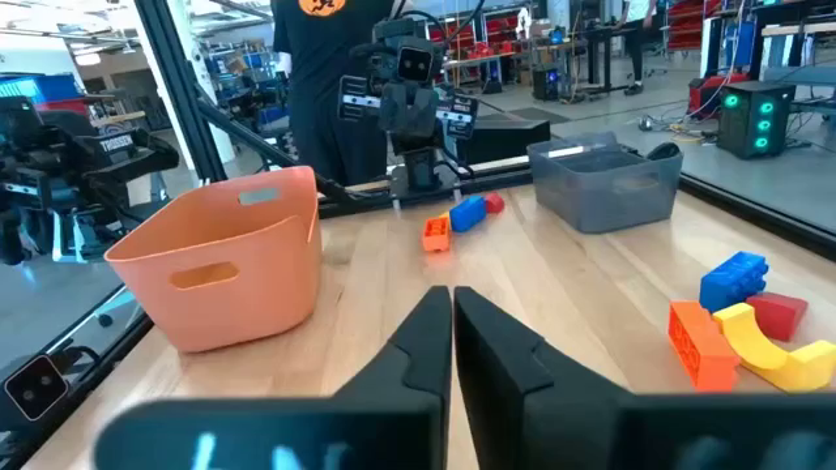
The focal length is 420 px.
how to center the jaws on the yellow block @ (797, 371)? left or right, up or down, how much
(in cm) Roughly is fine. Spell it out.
twenty-three centimetres right and twelve centimetres down
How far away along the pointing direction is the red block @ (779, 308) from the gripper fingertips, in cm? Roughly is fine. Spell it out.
seventeen centimetres
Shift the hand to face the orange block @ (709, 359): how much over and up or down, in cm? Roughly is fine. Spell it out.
eighteen centimetres right and twelve centimetres down
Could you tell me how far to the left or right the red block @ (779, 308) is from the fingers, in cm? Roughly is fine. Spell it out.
twenty-six centimetres right
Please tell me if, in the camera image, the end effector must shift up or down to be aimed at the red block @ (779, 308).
down
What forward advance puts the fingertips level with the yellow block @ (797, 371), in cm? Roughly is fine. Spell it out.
twelve centimetres
